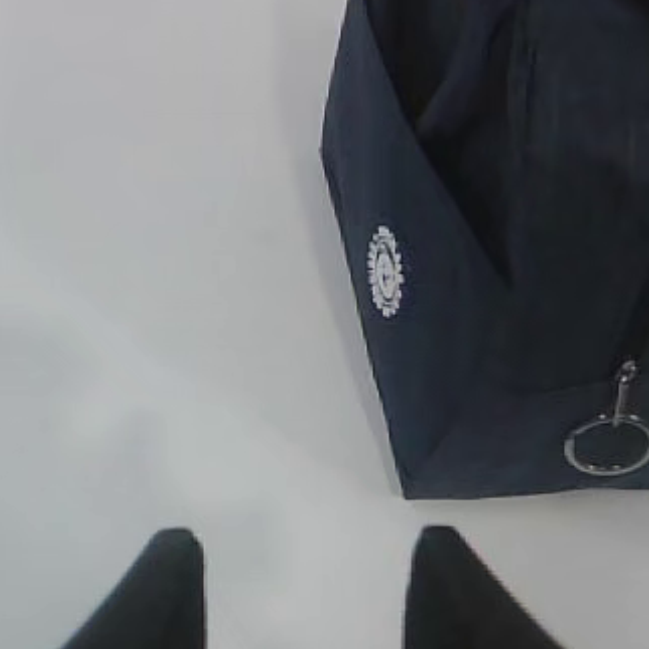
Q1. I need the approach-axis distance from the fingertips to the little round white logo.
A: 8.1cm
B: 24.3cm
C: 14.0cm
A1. B

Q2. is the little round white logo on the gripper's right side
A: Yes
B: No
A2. A

